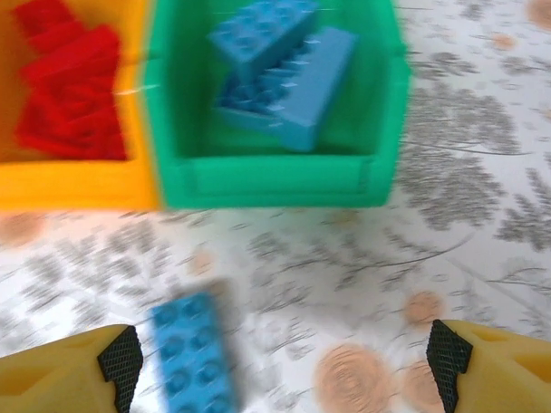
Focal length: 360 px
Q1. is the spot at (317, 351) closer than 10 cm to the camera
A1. No.

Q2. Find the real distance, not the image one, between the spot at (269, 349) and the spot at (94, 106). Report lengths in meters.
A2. Just about 0.17 m.

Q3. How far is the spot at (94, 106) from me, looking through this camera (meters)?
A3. The depth is 0.21 m.

